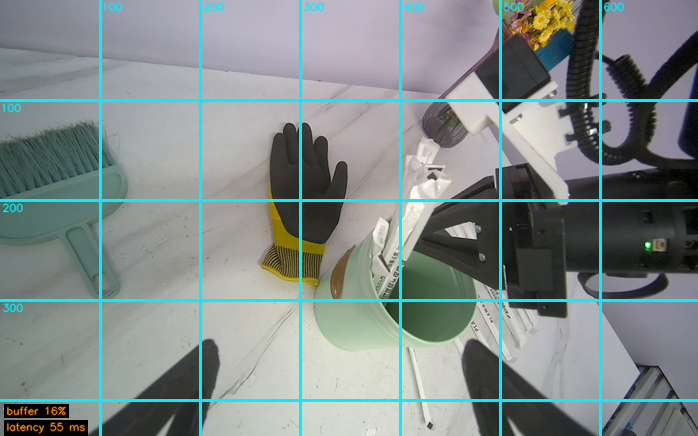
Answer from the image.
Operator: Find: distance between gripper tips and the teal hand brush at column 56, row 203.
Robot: around 339 mm
